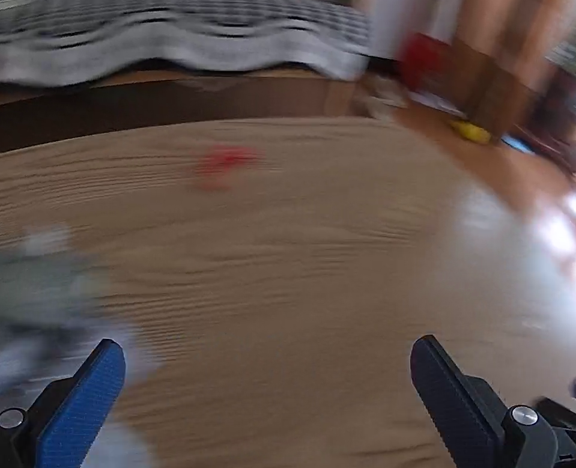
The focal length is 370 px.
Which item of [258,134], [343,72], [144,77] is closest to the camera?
[258,134]

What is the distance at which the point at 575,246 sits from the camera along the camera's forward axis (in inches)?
52.56

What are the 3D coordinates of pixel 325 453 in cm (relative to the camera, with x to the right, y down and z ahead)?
(2.6, 13.8, 20.2)

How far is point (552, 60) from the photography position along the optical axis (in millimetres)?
1664

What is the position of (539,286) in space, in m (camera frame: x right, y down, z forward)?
(0.301, 0.061, 0.363)

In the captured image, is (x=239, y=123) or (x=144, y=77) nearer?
(x=239, y=123)

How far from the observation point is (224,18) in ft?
2.717

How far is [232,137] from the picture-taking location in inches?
16.48

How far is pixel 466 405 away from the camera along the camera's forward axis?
0.074m

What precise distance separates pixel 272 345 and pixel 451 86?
7.028ft

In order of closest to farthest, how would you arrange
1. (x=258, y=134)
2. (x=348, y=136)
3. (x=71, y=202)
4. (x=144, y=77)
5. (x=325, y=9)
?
1. (x=71, y=202)
2. (x=258, y=134)
3. (x=348, y=136)
4. (x=144, y=77)
5. (x=325, y=9)

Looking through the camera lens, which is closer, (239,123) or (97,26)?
(239,123)

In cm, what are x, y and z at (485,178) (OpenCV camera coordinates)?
(89.2, -25.2, 148.0)

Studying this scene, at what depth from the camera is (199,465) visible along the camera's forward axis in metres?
0.181

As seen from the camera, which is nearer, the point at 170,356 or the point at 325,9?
the point at 170,356

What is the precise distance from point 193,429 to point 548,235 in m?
1.625

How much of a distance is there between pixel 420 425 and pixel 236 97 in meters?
1.465

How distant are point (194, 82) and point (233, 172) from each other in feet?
4.278

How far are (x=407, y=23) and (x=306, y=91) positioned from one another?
3.311 ft

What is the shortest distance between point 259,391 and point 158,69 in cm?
86.7

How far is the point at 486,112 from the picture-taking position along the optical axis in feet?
5.700

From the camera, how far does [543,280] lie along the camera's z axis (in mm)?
374

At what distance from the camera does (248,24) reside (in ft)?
2.814
